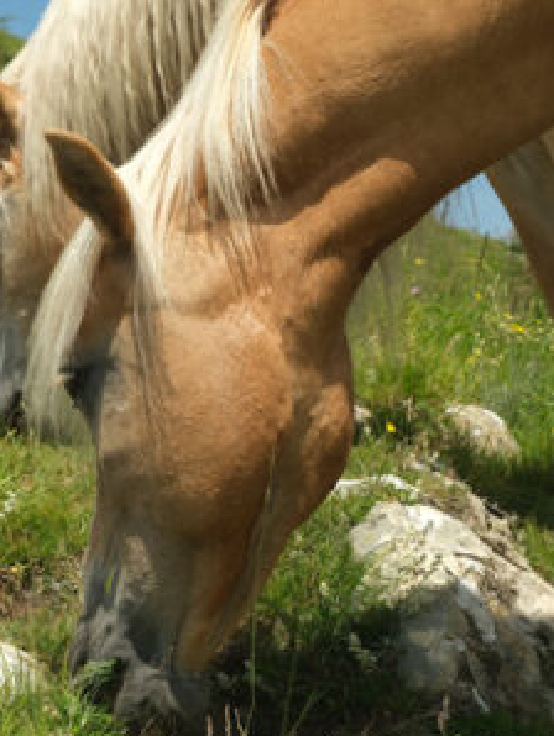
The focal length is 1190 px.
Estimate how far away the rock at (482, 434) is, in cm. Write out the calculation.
Endpoints: (453, 404), (514, 457)
Physical size: about 40.3 cm
Size in pixels = sqrt((514 - 453)^2 + (457 - 404)^2) = 81 px
Depth = focal length * physical size / size in pixels = 1190 * 40.3 / 81 = 592.1 cm
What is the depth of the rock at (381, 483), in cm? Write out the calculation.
Endpoints: (335, 485), (419, 489)
Physical size: about 33.0 cm
Size in pixels = sqrt((419 - 335)^2 + (489 - 485)^2) = 84 px
Depth = focal length * physical size / size in pixels = 1190 * 33.0 / 84 = 467.5 cm
